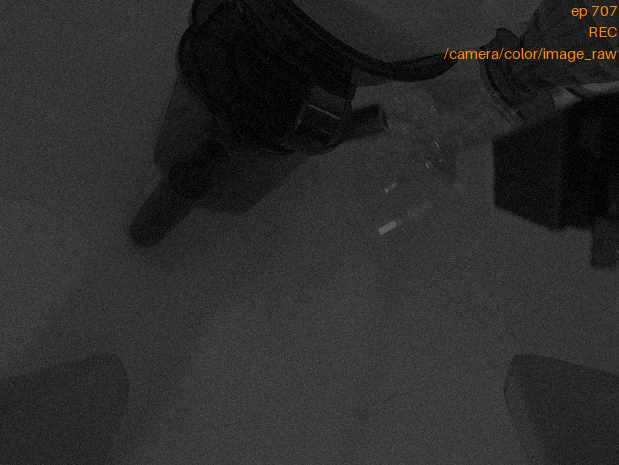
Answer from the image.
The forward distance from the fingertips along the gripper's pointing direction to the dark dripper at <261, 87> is 11.8 cm.
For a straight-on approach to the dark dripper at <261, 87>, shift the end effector 2.5 cm to the left and 5.6 cm up.
